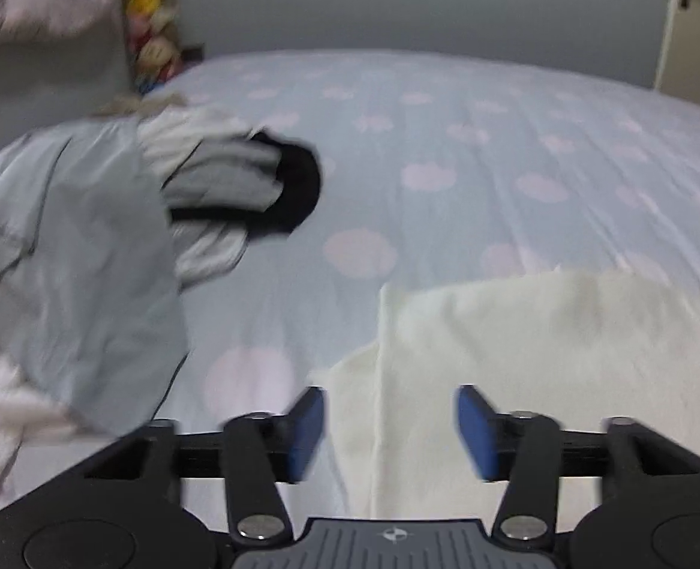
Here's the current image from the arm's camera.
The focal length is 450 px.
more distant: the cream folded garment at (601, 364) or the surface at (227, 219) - the surface at (227, 219)
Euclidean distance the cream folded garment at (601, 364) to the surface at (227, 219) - 352 millimeters
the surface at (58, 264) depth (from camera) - 300 millimeters
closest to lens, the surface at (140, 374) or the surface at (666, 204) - the surface at (140, 374)
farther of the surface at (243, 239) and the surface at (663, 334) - the surface at (243, 239)
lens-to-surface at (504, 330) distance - 325 millimeters
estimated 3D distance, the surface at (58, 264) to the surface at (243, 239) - 180 millimeters
